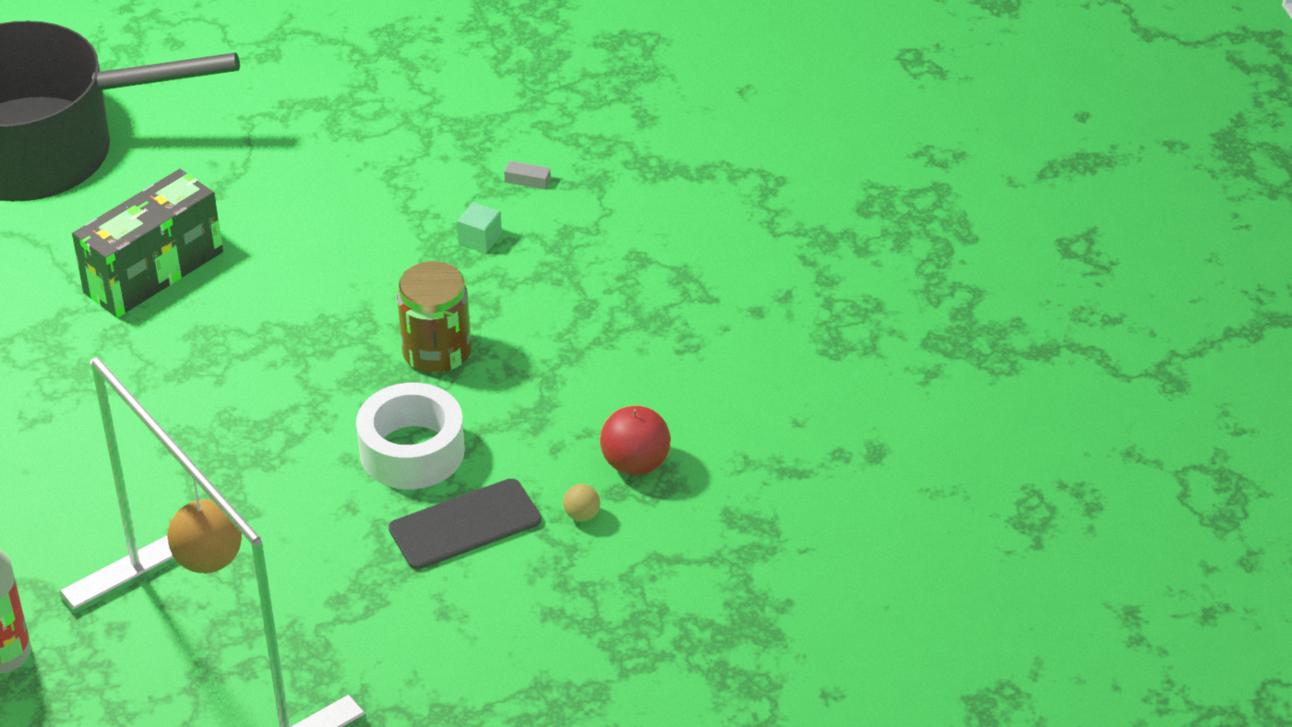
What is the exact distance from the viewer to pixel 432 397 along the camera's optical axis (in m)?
3.024

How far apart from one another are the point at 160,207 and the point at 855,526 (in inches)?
33.99

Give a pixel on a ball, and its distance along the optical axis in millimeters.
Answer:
(581,503), 2931 millimeters

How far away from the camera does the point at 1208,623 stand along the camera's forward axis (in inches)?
112.20

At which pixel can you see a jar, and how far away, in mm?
(434, 316), 3058 mm

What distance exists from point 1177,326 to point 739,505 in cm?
55.9

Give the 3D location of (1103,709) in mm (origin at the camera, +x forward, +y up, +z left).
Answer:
(2772, -335, -443)

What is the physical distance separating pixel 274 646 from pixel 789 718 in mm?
506

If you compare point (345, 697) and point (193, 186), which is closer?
point (345, 697)

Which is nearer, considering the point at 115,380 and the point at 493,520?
the point at 115,380

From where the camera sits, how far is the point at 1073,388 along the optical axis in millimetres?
3093

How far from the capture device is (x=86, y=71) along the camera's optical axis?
340.6 cm

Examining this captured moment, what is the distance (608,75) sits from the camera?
3.497 m

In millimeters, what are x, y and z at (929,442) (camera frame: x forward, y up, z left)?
(3036, -84, -301)

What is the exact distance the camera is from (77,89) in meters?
3.443

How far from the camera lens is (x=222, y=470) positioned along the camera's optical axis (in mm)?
3015

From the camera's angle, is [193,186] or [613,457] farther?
[193,186]

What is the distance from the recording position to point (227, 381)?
10.215ft

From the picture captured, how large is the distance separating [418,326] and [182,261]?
0.327 metres
